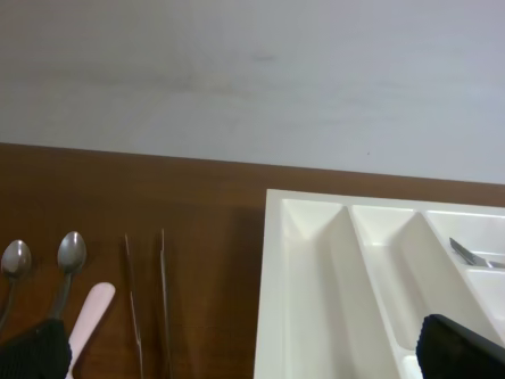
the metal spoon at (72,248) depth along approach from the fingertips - 24.4 centimeters
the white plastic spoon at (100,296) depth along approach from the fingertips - 19.2 centimeters
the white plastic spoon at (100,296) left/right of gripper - left
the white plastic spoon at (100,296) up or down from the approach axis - down
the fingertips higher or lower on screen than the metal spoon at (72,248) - lower
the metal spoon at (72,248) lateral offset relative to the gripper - 17.7 centimeters left
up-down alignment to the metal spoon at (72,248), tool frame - 13.1 centimeters down
